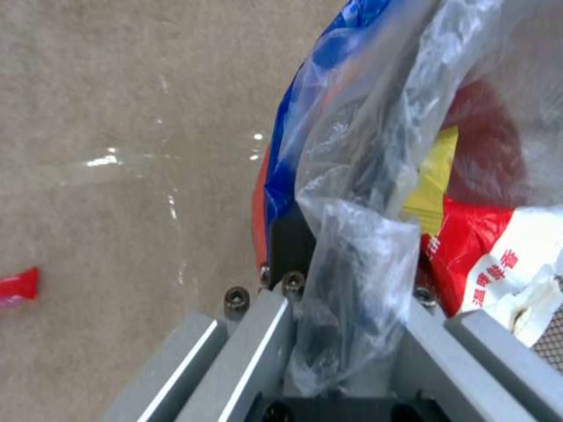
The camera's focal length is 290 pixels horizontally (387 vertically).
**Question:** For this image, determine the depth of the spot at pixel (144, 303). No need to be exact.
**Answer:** approximately 41cm

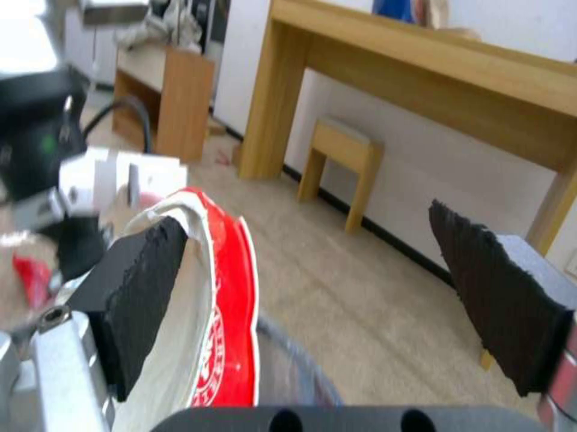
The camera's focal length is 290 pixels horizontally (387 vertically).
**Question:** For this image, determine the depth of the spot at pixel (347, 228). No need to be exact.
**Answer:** approximately 168cm

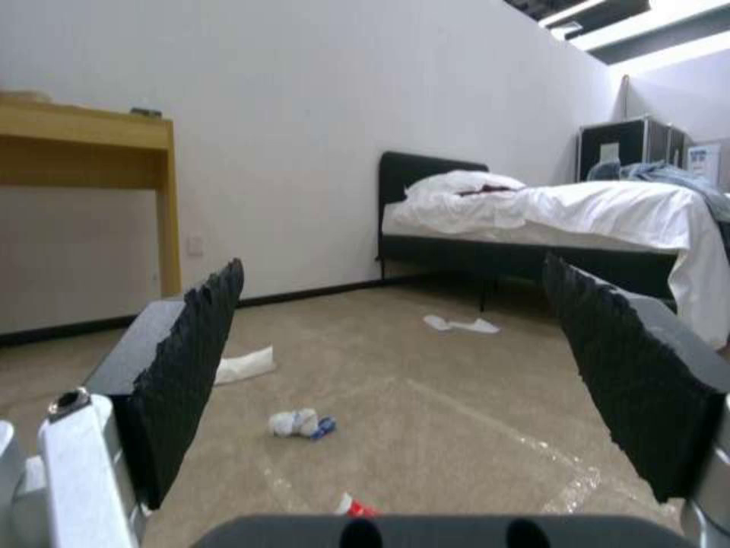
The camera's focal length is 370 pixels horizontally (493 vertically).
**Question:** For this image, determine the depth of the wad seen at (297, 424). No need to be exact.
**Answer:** approximately 105cm

